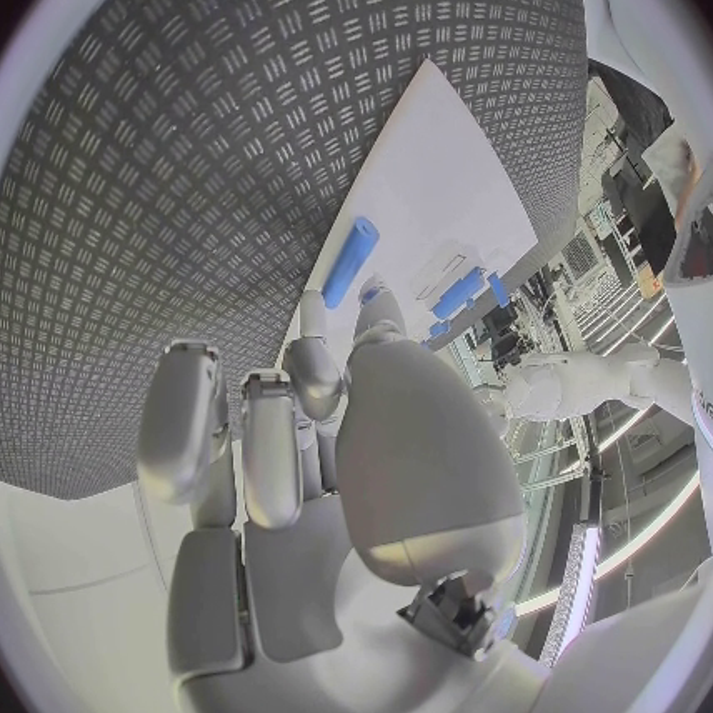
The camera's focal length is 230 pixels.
closer one? point 345,169 / point 245,287
Answer in a sentence.
Between point 345,169 and point 245,287, the one that comes first in depth is point 345,169.

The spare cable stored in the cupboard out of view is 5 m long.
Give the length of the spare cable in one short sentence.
The spare cable is 5 m long.

Along the viewing direction, how far away is point 498,144? Answer in a sentence.
In camera coordinates, point 498,144 has a depth of 0.106 metres.

How far is the spot seen at 350,264 from me, looking through this camera? Answer in a sentence.
Judging by eye, the spot seen at 350,264 is 0.122 metres from the camera.

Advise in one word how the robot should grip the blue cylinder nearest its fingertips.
Gently

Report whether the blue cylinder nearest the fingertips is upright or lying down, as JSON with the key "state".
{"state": "lying down"}

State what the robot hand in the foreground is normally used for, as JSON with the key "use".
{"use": "grasping and manipulating objects"}

please estimate depth for point 175,292
Answer in a sentence.
The image puts point 175,292 at a depth of 0.097 metres.

